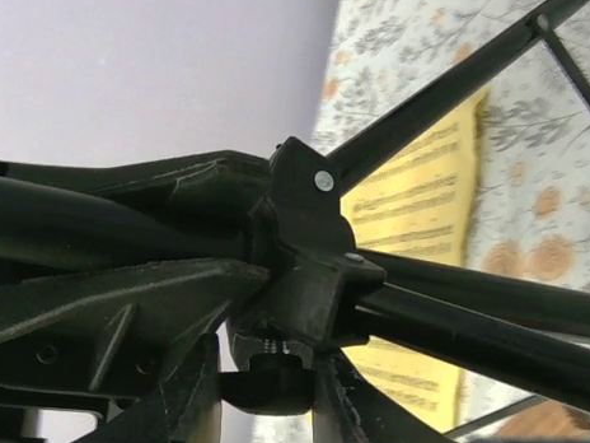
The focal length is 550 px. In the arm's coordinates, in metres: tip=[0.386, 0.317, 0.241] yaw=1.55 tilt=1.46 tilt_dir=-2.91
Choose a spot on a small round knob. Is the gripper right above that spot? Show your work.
Small round knob: at (272, 391)
Spot straight below the gripper: (269, 346)
Error right in the picture: about 0.005 m
Error up in the picture: about -0.014 m
Picture right, in the arm's axes = (cos(yaw), sin(yaw)) = (cos(1.55), sin(1.55)) = (0.021, 1.000)
Picture up, in the arm's axes = (-sin(yaw), cos(yaw)) = (-1.000, 0.021)
Move = error right * picture right + error up * picture up = 0.005 * (0.021, 1.000) + (-0.014) * (-1.000, 0.021) = (0.014, 0.005) m
New position = tip + move = (0.386, 0.317) + (0.014, 0.005) = (0.400, 0.322) m
Length of the move = sqrt(0.014^2 + 0.005^2) = 0.015 m
Lined up (within 0.02 m)? 0.015 < 0.02, so yes
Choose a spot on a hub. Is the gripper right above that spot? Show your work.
Hub: at (307, 241)
Spot straight below the gripper: (269, 346)
Error right in the picture: about 0.015 m
Error up in the picture: about 0.024 m
Picture right, in the arm's axes = (cos(yaw), sin(yaw)) = (cos(1.55), sin(1.55)) = (0.021, 1.000)
Picture up, in the arm's axes = (-sin(yaw), cos(yaw)) = (-1.000, 0.021)
Move = error right * picture right + error up * picture up = 0.015 * (0.021, 1.000) + 0.024 * (-1.000, 0.021) = (-0.024, 0.016) m
New position = tip + move = (0.386, 0.317) + (-0.024, 0.016) = (0.362, 0.333) m
Length of the move = sqrt((-0.024)^2 + 0.016^2) = 0.029 m
Lined up (within 0.02 m)? 0.029 >= 0.02, so no
